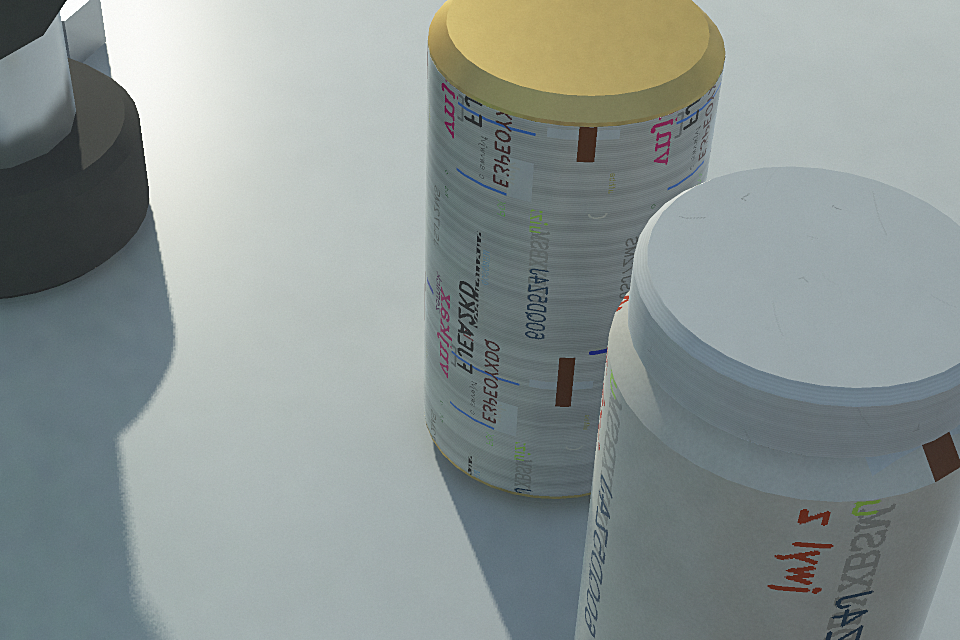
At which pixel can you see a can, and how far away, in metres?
(547, 214), 0.340 metres

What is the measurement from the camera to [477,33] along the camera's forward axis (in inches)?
13.45

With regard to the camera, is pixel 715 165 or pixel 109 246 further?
pixel 715 165

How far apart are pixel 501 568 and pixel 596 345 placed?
0.063 meters

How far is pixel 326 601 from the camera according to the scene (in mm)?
377

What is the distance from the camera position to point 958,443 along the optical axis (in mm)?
252

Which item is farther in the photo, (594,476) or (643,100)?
(643,100)

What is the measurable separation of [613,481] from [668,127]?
0.299 feet

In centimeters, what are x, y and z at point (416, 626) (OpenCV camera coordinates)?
(-1.5, 7.3, 37.2)

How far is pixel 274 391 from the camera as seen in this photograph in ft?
1.413

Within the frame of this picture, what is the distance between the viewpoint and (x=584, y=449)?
0.388 m

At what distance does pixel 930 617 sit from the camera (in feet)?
1.242

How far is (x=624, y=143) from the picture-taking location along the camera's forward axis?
0.329 metres

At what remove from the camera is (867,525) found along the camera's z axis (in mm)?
249

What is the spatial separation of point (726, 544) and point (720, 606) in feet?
0.050

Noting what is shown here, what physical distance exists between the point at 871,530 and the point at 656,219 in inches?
2.44

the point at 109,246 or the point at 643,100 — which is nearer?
the point at 643,100

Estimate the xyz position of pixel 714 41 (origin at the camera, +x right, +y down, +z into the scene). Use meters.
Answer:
(0.051, -0.061, 0.345)
